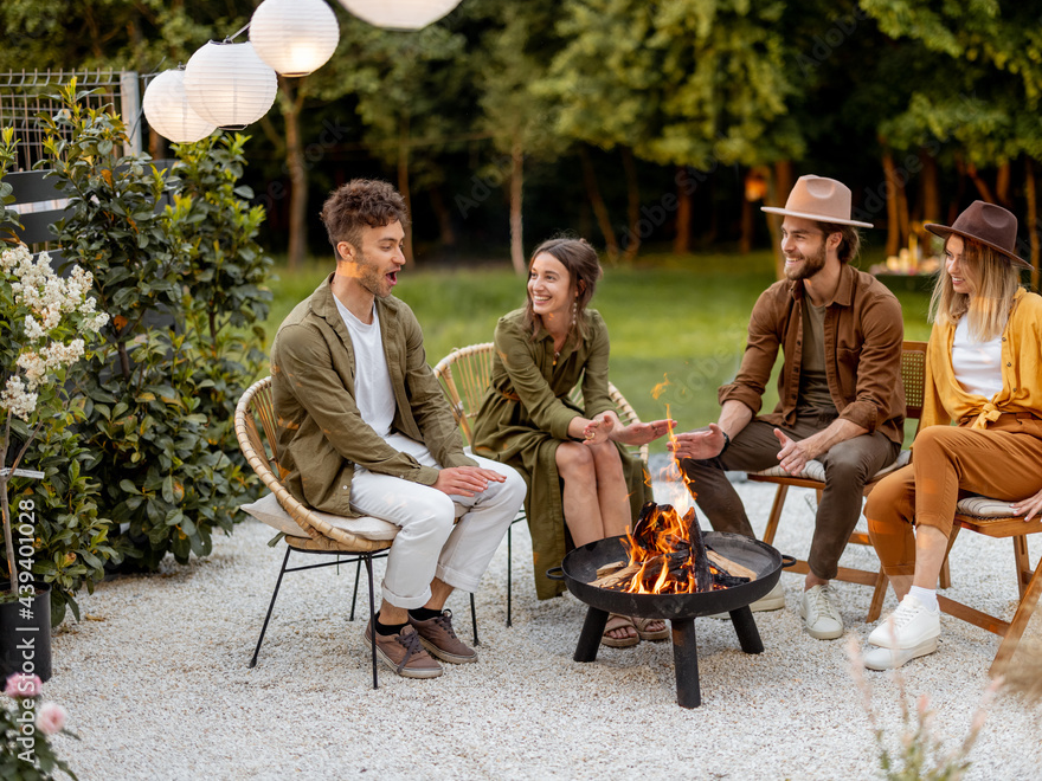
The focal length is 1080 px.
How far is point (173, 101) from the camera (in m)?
3.994
